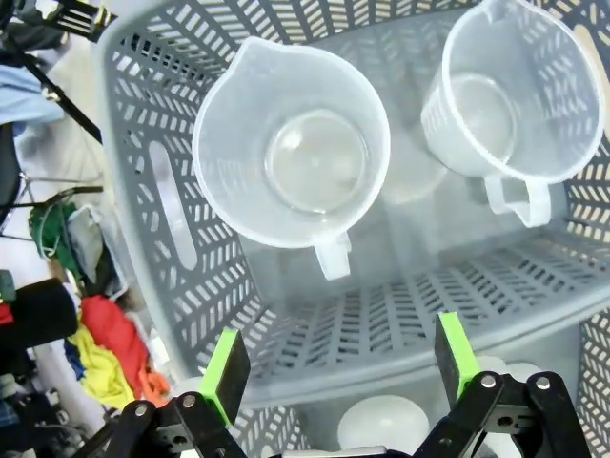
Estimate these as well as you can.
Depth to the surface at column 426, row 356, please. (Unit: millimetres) 149 mm
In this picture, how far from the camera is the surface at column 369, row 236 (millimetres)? 267 mm
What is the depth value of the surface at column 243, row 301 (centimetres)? 26 cm
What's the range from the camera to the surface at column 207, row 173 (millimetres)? 172 mm
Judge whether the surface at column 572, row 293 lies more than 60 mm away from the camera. yes
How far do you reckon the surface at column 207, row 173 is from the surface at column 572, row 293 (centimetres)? 20 cm
